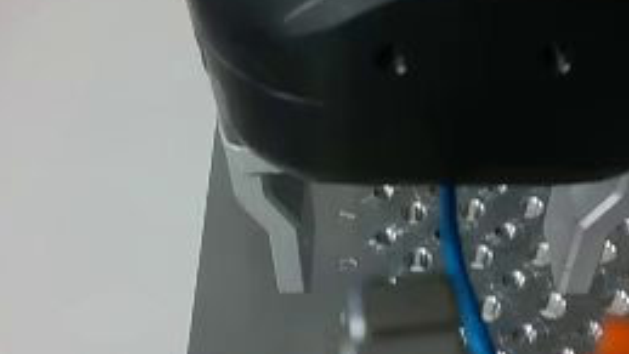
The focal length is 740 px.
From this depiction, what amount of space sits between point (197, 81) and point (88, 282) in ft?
0.376

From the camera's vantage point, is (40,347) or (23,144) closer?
(40,347)

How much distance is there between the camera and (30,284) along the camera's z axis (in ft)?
0.917

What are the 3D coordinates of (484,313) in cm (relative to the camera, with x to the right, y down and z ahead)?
(5.2, 4.2, 22.1)

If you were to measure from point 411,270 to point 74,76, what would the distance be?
8.23 inches

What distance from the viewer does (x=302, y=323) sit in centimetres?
22.6

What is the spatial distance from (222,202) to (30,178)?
0.102 m

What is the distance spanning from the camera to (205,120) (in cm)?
33.0

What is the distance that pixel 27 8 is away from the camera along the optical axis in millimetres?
410

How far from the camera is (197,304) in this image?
23.4 cm

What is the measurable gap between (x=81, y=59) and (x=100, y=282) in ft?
0.462

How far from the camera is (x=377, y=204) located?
10.01 inches

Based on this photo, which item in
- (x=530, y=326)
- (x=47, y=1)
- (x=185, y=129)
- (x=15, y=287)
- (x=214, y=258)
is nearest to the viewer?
(x=530, y=326)

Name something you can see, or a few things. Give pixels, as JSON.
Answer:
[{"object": "grey block", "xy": [409, 330]}, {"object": "blue cable", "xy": [460, 277]}]

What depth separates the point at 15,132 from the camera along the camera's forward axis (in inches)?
13.42

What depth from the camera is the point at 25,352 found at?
0.259m

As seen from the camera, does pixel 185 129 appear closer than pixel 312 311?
No

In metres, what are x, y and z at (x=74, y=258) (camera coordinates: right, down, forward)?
(-0.090, 0.031, 0.285)
